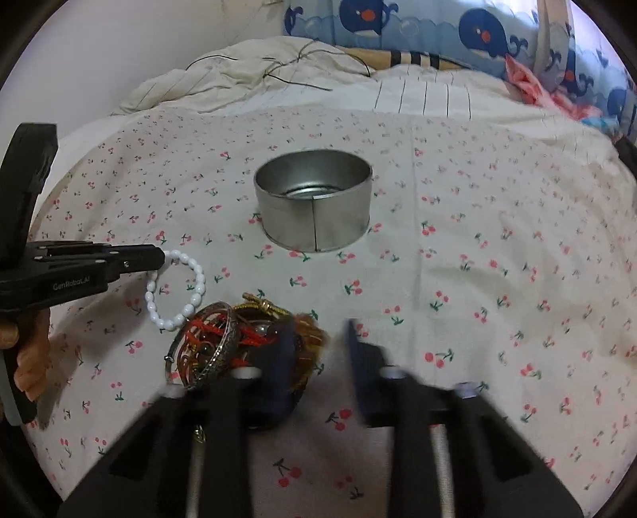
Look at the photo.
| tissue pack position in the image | tissue pack not visible |
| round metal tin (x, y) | (314, 199) |
